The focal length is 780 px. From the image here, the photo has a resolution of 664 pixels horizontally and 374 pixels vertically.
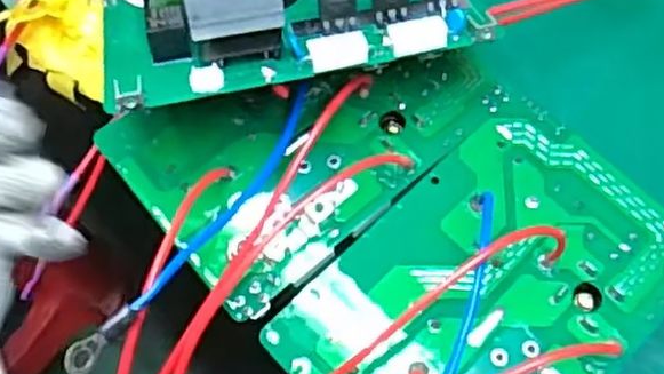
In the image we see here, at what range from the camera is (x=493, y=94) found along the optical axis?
0.351m

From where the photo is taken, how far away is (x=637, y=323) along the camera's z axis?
30.7 cm

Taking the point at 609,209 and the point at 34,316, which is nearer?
the point at 609,209

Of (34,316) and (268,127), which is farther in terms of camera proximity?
(34,316)

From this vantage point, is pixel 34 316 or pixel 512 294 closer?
pixel 512 294

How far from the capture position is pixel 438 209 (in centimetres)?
33.0

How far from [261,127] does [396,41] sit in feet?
0.263

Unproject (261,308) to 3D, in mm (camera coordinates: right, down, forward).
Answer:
(-28, 48, 323)

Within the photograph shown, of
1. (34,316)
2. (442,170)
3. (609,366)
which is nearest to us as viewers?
(609,366)

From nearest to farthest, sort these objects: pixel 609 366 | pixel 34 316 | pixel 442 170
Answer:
pixel 609 366
pixel 442 170
pixel 34 316

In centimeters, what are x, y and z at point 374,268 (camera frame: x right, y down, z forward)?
(1.8, 3.3, 32.6)

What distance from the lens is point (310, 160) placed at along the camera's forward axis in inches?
13.52

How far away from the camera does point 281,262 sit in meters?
0.325

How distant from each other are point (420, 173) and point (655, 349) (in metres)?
0.134

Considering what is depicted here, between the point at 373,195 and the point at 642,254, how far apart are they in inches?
4.55

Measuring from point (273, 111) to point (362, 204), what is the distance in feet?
0.194

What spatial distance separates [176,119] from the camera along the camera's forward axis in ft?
1.144

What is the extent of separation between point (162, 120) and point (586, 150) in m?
0.188

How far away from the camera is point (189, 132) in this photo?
34.8 centimetres

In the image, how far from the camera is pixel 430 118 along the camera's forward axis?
1.142 feet

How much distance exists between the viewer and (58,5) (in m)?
0.425

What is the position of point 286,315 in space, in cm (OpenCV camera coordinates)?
(-1.8, 5.0, 31.8)

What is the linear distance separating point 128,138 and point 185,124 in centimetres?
2.5
